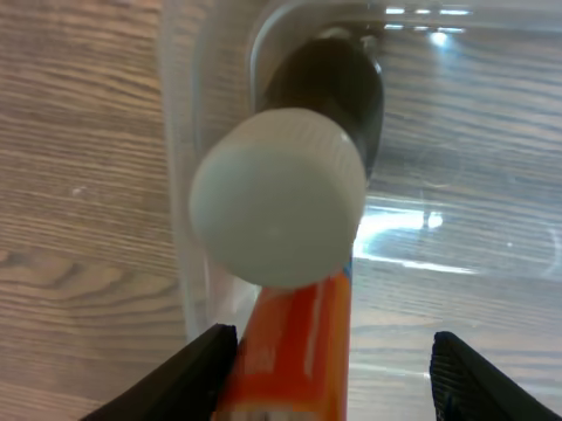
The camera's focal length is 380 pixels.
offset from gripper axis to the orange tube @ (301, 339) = 6 mm to the left, 11 mm up
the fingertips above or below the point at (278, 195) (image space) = below
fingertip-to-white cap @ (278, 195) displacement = 7 mm to the left, 49 mm up, 18 mm back
